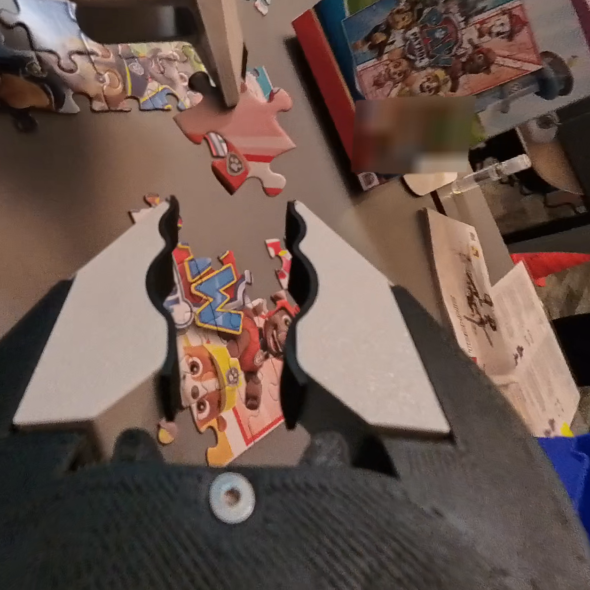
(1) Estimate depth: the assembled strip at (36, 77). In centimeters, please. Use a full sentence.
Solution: The range from the camera to the assembled strip at (36, 77) is 17.3 cm.
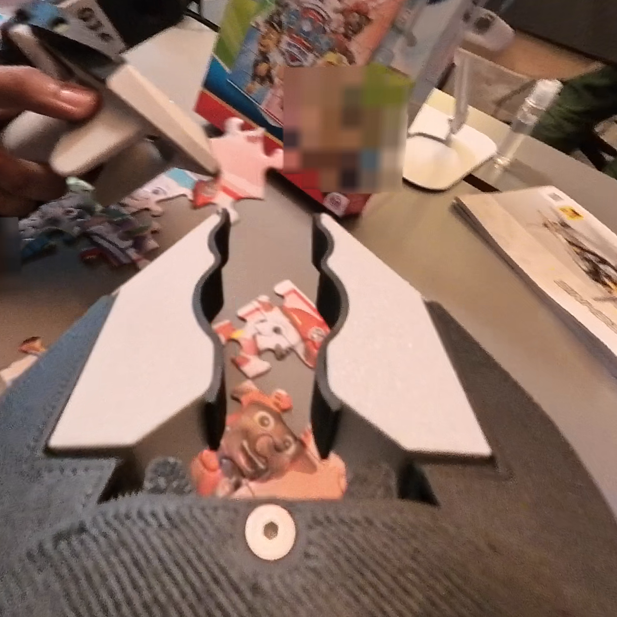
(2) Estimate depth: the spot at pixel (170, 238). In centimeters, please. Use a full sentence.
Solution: The range from the camera to the spot at pixel (170, 238) is 27.0 cm.
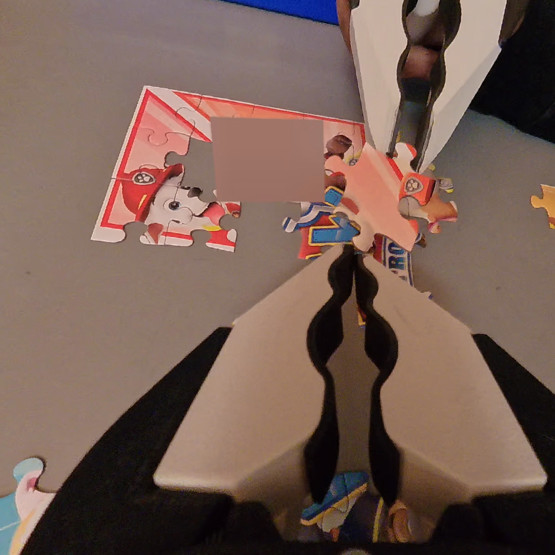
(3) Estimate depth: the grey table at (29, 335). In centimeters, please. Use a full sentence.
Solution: The range from the camera to the grey table at (29, 335) is 19.7 cm.
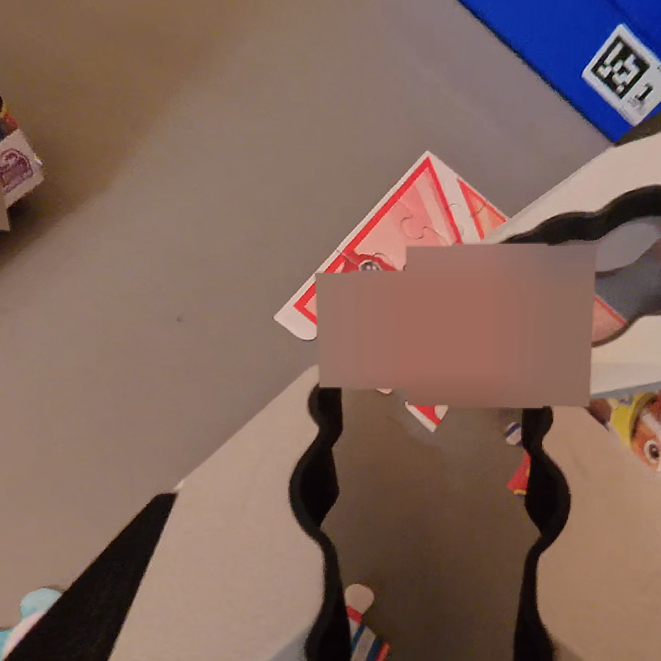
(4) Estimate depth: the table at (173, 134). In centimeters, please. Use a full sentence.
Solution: The range from the camera to the table at (173, 134) is 22.7 cm.
